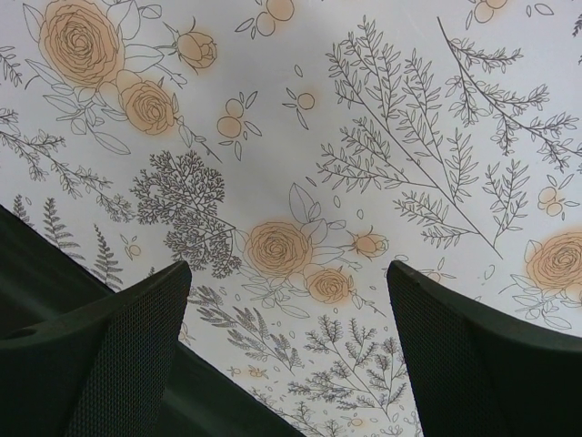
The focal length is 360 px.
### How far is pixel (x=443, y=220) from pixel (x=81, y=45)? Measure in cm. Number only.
21.0

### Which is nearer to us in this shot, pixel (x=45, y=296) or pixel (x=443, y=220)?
pixel (x=443, y=220)

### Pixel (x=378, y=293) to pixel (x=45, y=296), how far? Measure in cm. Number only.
22.8

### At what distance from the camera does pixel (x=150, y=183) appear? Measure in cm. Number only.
20.3

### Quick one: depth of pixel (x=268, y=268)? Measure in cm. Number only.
22.5

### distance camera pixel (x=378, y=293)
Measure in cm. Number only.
22.9

